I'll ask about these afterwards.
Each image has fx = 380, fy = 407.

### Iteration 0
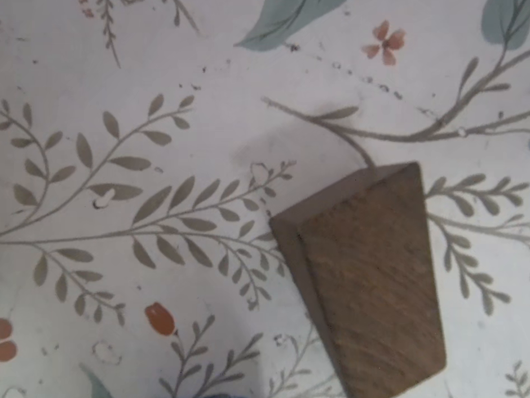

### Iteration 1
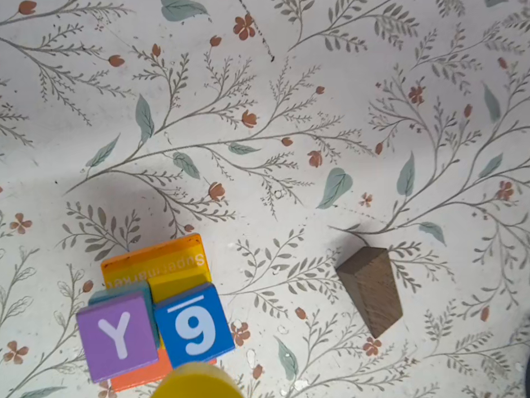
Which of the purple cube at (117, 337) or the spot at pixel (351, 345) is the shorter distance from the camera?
The purple cube at (117, 337)

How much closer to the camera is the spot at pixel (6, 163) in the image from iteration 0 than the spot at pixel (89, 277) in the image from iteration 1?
13.8 cm

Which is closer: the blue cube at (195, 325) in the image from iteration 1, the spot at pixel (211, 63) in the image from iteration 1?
The blue cube at (195, 325) in the image from iteration 1

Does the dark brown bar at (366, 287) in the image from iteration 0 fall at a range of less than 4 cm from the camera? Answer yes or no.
No

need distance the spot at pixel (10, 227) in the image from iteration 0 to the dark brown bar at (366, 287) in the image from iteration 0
9.2 cm

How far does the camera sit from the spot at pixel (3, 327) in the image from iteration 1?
20.9 cm

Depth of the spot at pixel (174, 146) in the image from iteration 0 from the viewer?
10.0 cm

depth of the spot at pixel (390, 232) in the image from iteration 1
30.8 cm

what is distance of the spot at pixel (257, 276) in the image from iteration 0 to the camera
10.6 cm

